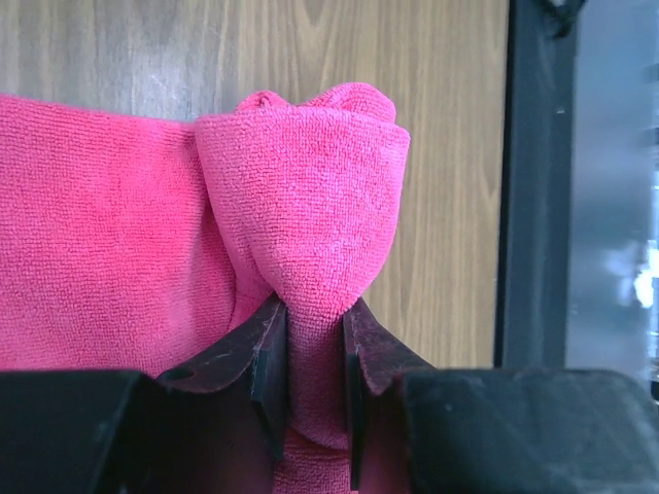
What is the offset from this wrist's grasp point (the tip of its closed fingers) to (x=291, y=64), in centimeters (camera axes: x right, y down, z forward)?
(-1.1, -9.7, 2.1)

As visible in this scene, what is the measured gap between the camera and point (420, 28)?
23.2 centimetres

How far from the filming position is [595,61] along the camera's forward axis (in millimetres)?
445

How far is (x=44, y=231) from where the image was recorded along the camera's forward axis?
10.7cm

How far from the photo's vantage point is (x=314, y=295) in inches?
4.58

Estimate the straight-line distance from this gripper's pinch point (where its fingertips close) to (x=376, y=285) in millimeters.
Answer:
66

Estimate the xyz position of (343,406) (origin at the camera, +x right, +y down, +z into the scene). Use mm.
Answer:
(3, 46, 119)

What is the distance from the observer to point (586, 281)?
0.43 m

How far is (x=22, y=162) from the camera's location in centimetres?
10.4

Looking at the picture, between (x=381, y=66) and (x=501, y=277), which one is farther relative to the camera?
(x=501, y=277)

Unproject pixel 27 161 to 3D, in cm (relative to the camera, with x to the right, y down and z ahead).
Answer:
(-8.0, -2.4, 10.5)

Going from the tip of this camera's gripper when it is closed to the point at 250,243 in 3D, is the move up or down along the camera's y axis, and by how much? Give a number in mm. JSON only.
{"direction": "up", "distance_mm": 19}

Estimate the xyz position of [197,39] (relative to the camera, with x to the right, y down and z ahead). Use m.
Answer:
(-0.048, -0.076, 0.143)

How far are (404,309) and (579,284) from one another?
290mm

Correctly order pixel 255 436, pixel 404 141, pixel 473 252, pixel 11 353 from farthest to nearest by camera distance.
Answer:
pixel 473 252
pixel 404 141
pixel 11 353
pixel 255 436

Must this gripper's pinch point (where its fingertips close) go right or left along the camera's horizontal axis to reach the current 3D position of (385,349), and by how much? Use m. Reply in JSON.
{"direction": "right", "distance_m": 0.018}

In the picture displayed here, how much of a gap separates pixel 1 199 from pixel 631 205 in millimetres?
680

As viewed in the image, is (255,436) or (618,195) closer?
(255,436)

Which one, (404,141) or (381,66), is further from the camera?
(381,66)

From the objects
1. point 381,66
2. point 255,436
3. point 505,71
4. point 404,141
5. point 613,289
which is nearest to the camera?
point 255,436

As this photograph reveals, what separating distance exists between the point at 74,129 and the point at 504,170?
285 millimetres

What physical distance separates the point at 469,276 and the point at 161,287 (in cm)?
20.7

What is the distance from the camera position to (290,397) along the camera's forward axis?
0.12m

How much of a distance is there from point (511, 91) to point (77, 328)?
32.5 centimetres

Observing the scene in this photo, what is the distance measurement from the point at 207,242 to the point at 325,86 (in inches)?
3.69

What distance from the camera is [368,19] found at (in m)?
0.20

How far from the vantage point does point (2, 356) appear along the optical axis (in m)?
0.10
